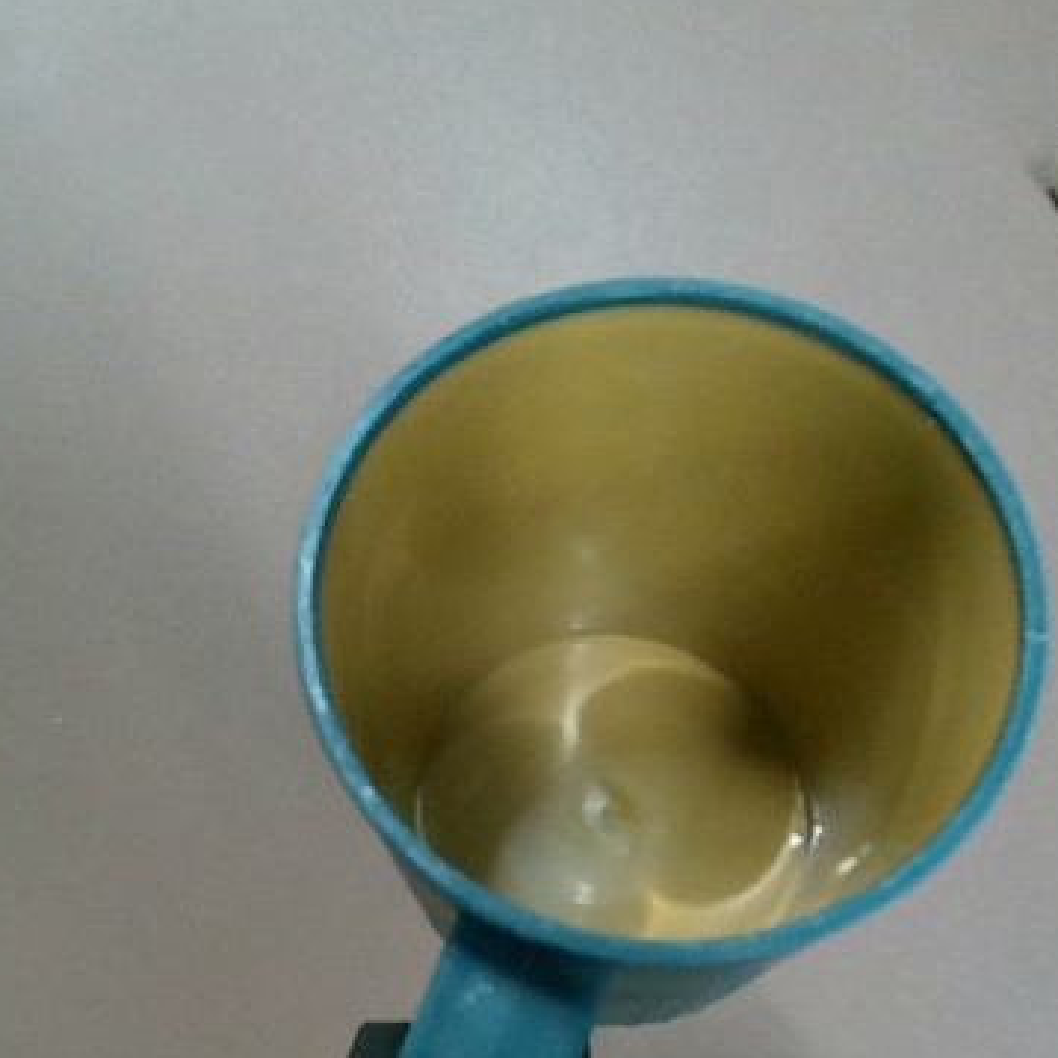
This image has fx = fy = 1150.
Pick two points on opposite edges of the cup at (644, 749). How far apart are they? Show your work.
Physical size ≈ 6.7 cm
Edges: (366, 411), (806, 945)
Size in the image = √((806 − 366)² + (945 − 411)²) = 692 px
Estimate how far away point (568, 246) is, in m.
0.385
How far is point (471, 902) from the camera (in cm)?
10.6
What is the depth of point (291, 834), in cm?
35.5
